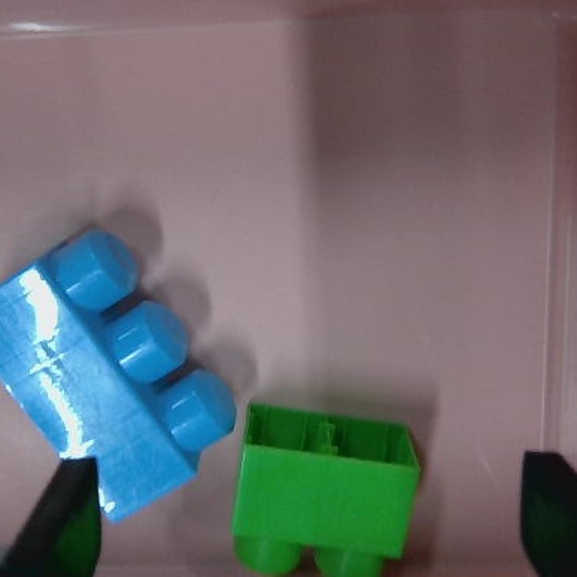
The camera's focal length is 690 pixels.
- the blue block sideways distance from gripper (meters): 0.070 left
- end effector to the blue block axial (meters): 0.083
